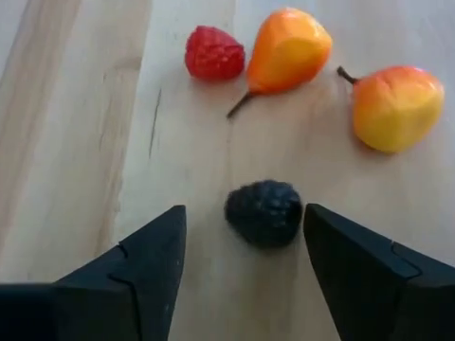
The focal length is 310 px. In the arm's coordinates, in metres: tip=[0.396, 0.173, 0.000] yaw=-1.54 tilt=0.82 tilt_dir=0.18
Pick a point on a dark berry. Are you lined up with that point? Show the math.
Dark berry: at (263, 213)
Where the gripper would land if lowered straight down: (253, 220)
Offset right in the picture: about 0.004 m
Offset up in the picture: about -0.001 m
Picture right, in the arm's axes = (cos(yaw), sin(yaw)) = (cos(-1.54), sin(-1.54)) = (0.031, -1.000)
Picture up, in the arm's axes = (-sin(yaw), cos(yaw)) = (1.000, 0.031)
Move = offset right * picture right + offset up * picture up = 0.004 * (0.031, -1.000) + (-0.001) * (1.000, 0.031) = (-0.001, -0.004) m
Target = tip + move = (0.396, 0.173) + (-0.001, -0.004) = (0.395, 0.169) m
Distance to move = sqrt((-0.001)^2 + (-0.004)^2) = 0.004 m
Lined up (within 0.02 m)? 0.004 < 0.02, so yes
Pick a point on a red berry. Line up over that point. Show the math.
Red berry: at (214, 52)
Where the gripper would land if lowered straight down: (253, 220)
Offset right in the picture: about -0.012 m
Offset up in the picture: about 0.068 m
Picture right, in the arm's axes = (cos(yaw), sin(yaw)) = (cos(-1.54), sin(-1.54)) = (0.031, -1.000)
Picture up, in the arm's axes = (-sin(yaw), cos(yaw)) = (1.000, 0.031)
Move = offset right * picture right + offset up * picture up = -0.012 * (0.031, -1.000) + 0.068 * (1.000, 0.031) = (0.068, 0.014) m
Target = tip + move = (0.396, 0.173) + (0.068, 0.014) = (0.464, 0.187) m
Distance to move = sqrt(0.068^2 + 0.014^2) = 0.069 m
Lined up before the move (within 0.02 m)? 0.069 >= 0.02, so no
